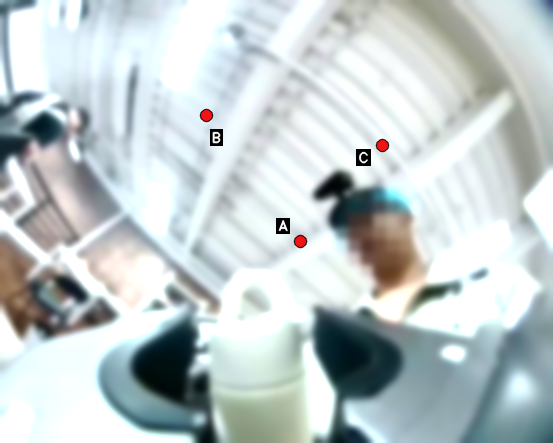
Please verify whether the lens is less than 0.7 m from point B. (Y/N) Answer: N
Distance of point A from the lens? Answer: 2.35 m
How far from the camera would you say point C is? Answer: 1.38 m
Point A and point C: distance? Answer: 1.54 m
